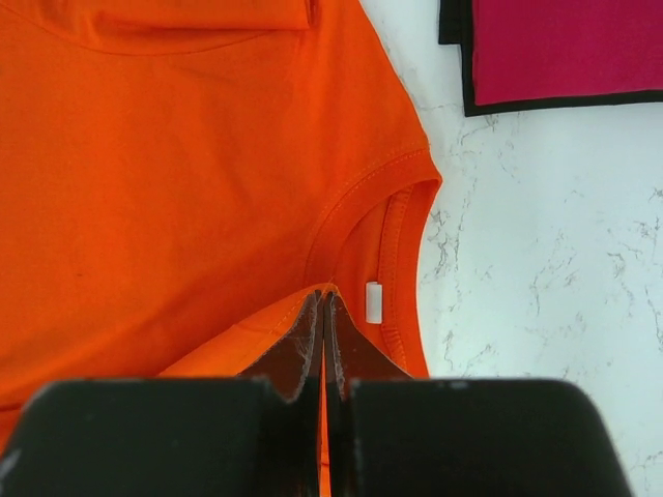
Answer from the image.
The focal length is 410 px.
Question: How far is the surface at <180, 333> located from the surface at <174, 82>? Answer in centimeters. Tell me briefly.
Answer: Somewhere around 15.6 cm.

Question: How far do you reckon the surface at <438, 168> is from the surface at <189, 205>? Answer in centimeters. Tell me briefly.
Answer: 16.5 cm or so.

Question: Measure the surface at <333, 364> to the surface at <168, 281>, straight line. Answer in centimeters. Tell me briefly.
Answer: Just about 19.9 cm.

